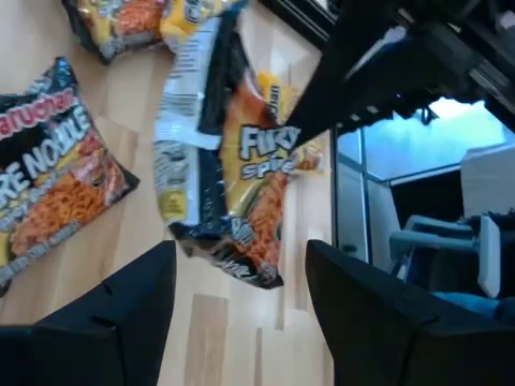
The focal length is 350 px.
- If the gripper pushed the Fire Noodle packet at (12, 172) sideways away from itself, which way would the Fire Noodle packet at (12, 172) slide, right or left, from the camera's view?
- Left
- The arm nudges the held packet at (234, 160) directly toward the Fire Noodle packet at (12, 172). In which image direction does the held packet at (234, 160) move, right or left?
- Left
